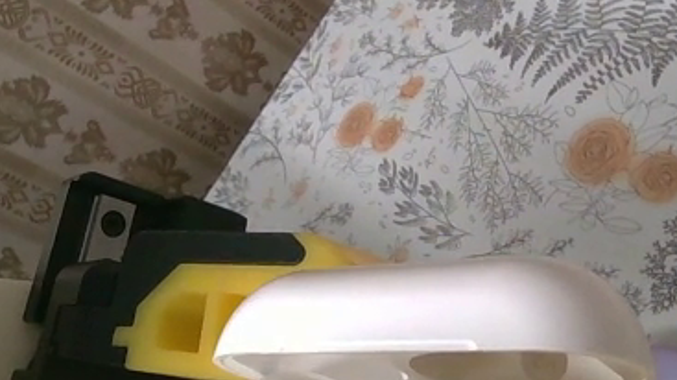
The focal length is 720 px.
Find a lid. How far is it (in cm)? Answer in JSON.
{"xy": [436, 314], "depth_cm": 8.4}
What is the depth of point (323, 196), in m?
0.541
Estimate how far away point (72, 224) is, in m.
0.160
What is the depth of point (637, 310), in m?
0.332
